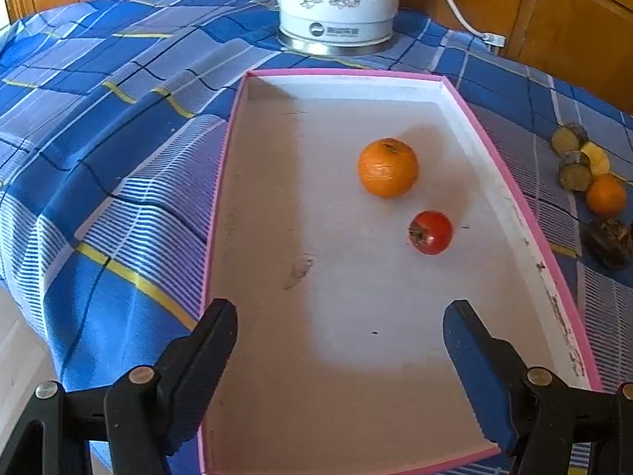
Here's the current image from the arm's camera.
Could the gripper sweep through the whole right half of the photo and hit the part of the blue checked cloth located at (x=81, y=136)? No
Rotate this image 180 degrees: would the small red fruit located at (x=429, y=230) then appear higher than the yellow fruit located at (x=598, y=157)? Yes
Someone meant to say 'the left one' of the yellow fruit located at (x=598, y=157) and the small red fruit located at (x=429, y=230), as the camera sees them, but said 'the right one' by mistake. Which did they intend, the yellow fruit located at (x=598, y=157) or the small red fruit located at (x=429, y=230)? The small red fruit
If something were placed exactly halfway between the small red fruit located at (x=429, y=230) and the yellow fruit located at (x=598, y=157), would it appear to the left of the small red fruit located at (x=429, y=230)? No
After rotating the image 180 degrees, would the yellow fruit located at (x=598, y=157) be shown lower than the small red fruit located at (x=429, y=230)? Yes
